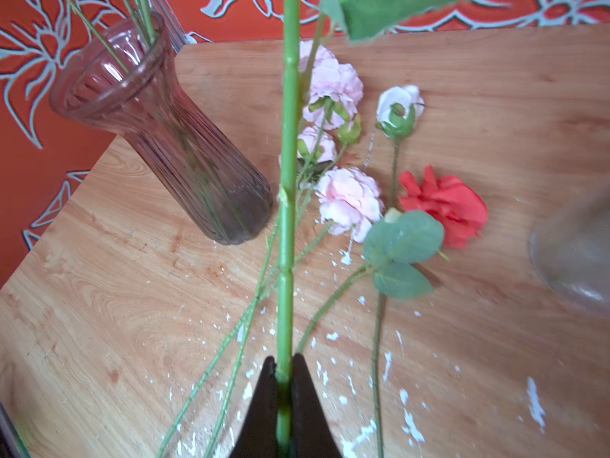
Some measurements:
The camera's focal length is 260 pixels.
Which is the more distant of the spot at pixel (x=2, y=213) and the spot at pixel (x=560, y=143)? spot at pixel (x=2, y=213)
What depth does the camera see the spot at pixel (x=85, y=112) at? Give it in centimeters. 15
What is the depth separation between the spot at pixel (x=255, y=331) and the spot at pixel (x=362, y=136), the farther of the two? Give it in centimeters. 7
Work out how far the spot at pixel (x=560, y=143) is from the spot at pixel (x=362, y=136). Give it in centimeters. 20
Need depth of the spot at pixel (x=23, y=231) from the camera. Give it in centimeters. 47
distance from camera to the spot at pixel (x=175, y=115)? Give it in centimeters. 19
